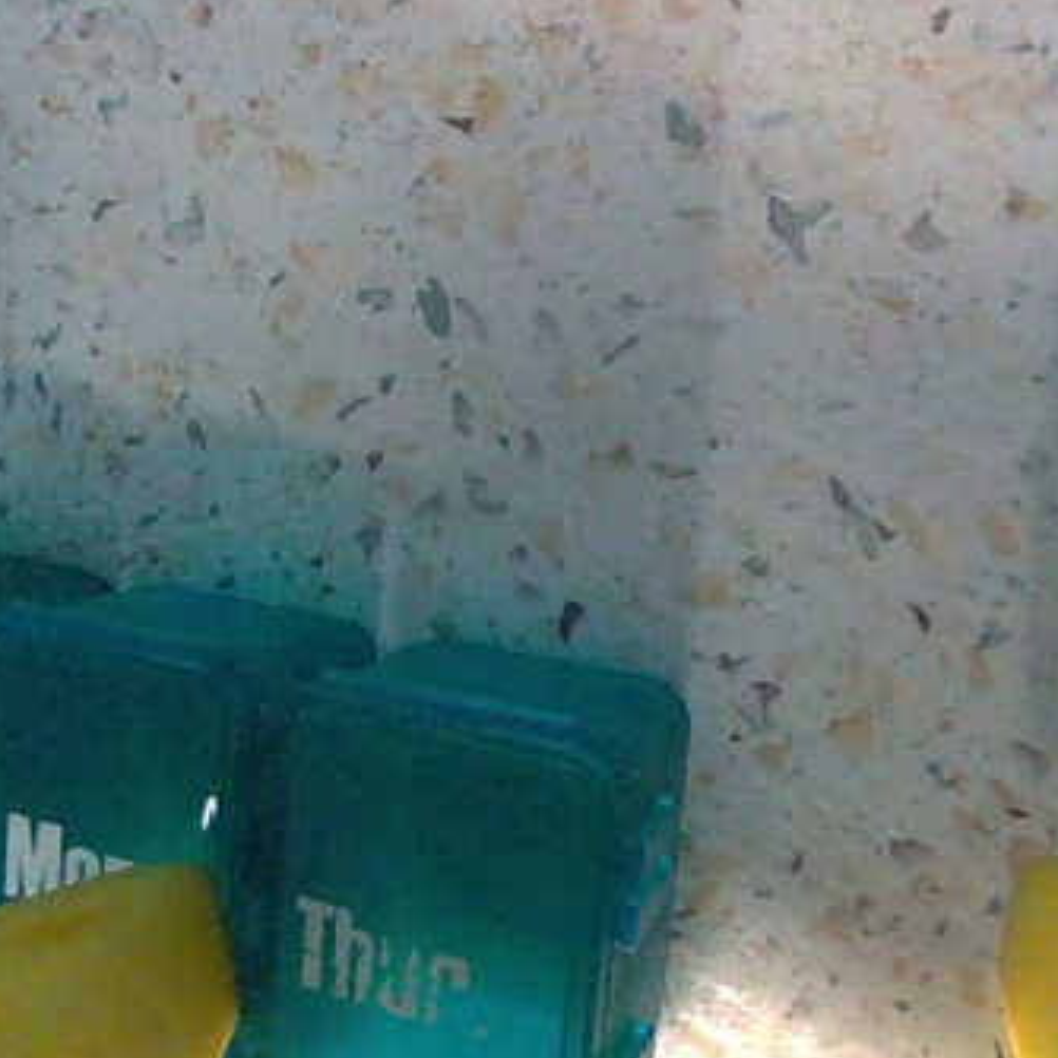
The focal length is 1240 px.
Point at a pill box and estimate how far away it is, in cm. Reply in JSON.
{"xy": [432, 913], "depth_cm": 8.6}
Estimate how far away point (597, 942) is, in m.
0.08
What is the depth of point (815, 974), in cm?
10.2
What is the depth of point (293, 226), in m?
0.11
